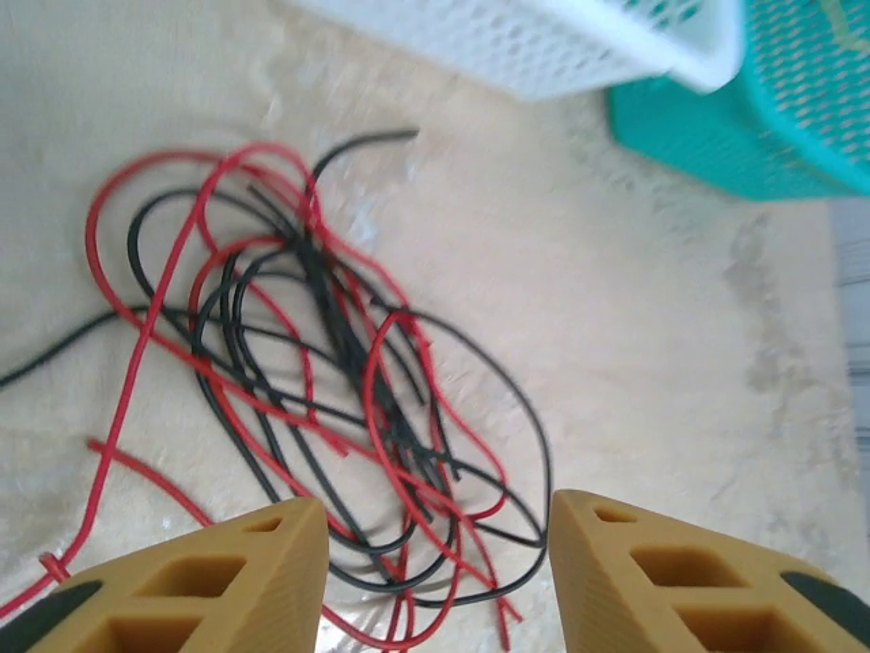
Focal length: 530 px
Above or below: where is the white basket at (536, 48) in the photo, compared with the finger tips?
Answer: above
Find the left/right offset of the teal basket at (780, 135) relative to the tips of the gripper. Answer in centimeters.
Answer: right 18.1 cm
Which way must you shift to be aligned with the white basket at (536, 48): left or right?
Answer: right
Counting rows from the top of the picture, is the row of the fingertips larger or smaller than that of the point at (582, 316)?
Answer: larger
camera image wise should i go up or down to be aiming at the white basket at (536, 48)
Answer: up
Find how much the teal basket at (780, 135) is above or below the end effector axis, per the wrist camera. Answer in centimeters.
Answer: up 4.0 cm
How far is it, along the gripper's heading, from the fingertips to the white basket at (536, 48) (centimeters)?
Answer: 20.1 cm
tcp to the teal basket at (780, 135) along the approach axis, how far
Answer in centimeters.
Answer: 22.2 cm
